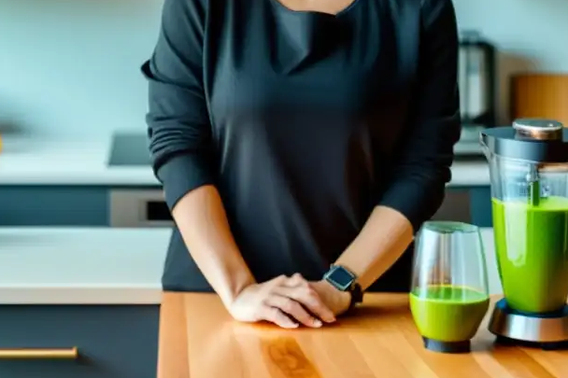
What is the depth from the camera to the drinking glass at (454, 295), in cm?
176.2
